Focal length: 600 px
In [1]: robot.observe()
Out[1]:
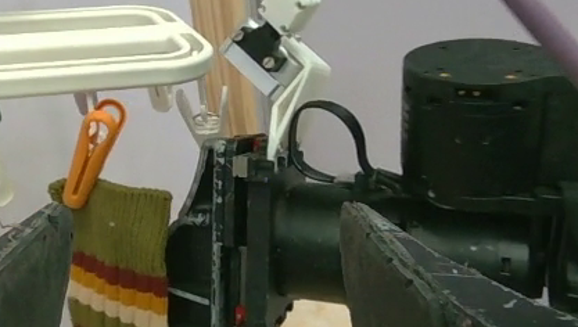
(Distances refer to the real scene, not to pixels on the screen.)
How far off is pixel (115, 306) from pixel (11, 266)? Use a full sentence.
As the crow flies, pixel (11, 266) to pixel (115, 306) is 18.2 centimetres.
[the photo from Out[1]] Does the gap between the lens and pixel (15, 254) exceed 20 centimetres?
no
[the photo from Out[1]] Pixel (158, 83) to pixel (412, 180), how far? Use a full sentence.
Measured point to point, pixel (158, 83) and pixel (412, 180) are 11.9 centimetres apart.
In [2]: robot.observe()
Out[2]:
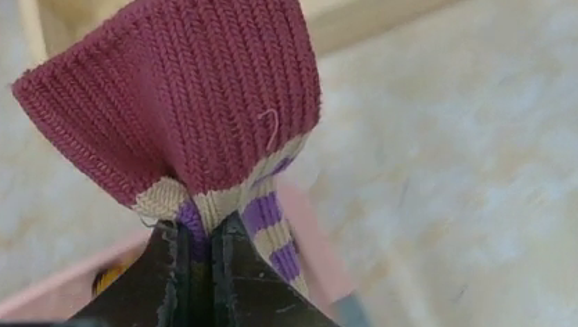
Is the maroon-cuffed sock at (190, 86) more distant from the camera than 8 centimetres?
yes
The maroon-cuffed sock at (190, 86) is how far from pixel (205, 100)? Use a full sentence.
From pixel (205, 100) to the maroon-cuffed sock at (190, 86) it is 0.4 centimetres.
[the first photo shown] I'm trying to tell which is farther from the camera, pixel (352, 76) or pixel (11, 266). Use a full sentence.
Comparing pixel (352, 76) with pixel (11, 266), the object at greater depth is pixel (352, 76).
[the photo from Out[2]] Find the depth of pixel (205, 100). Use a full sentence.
In camera coordinates, pixel (205, 100) has a depth of 11.6 centimetres.
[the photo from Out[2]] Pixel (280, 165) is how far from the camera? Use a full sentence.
The camera is separated from pixel (280, 165) by 13.3 centimetres.
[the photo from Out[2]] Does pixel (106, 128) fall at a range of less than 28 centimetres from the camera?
yes
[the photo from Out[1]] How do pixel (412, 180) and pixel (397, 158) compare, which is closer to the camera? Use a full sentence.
Of pixel (412, 180) and pixel (397, 158), nearest the camera position is pixel (412, 180).
